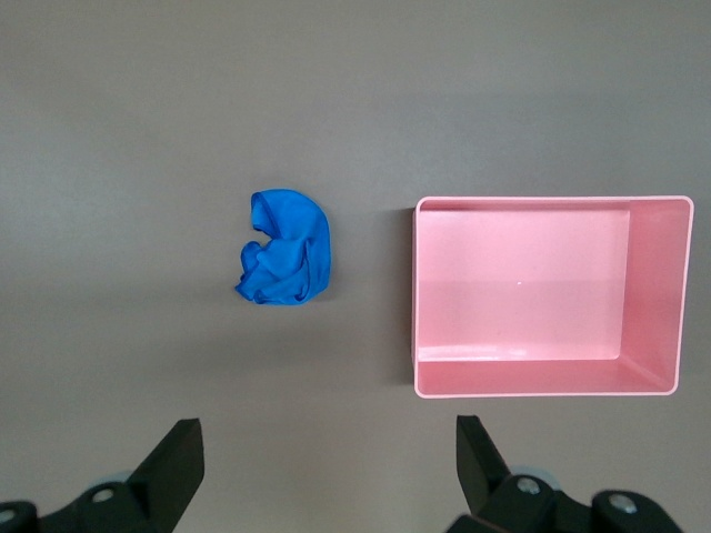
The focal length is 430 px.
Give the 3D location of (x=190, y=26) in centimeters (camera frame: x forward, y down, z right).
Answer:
(56.1, -31.9, -22.1)

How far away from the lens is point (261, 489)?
650 millimetres

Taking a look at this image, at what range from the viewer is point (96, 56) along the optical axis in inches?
22.30

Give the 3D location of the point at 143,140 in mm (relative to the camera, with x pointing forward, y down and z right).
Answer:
(581, -174, -292)

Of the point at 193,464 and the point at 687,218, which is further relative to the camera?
the point at 687,218

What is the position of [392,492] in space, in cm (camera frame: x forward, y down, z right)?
(64.9, 34.1, 5.2)

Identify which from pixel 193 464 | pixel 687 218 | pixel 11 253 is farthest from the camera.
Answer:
pixel 11 253

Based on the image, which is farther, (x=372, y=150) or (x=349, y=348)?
(x=349, y=348)

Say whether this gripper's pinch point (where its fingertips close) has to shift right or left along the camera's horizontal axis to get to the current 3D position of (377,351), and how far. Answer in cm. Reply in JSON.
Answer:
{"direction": "right", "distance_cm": 3.8}

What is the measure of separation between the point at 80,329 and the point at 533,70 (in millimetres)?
727

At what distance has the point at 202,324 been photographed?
2.024 ft

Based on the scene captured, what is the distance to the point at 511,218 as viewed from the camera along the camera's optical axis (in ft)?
1.943

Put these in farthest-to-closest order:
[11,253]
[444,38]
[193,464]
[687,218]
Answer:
[11,253]
[444,38]
[687,218]
[193,464]

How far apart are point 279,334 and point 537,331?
37.0 cm

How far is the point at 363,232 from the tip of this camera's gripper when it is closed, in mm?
449

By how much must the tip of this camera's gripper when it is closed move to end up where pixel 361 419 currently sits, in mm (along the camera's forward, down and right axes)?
(470, 163, 16)

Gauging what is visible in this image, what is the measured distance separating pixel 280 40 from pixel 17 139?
15.13 inches

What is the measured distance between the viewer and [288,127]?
22.80 inches

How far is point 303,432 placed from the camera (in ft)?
2.091

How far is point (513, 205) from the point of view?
58.7 centimetres

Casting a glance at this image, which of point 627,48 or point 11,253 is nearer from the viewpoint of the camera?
point 627,48

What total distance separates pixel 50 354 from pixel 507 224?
682mm

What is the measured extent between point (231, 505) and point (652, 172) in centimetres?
77.9

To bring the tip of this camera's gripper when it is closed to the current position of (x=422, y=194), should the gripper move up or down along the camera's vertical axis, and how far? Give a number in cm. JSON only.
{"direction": "up", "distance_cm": 16.0}

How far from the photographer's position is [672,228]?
1.713ft

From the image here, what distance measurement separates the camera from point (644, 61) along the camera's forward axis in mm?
564

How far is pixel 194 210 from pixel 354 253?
23.0 centimetres
